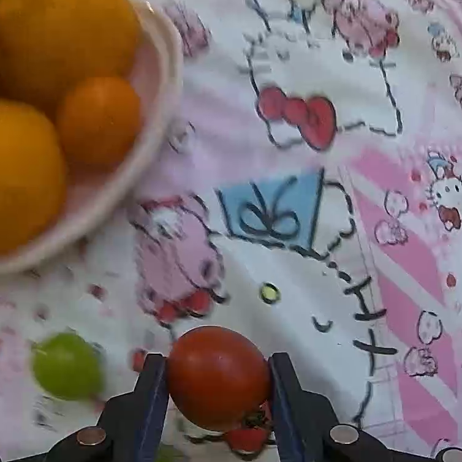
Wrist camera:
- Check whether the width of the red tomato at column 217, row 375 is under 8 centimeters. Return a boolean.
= true
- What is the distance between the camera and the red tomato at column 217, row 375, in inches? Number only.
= 4.3
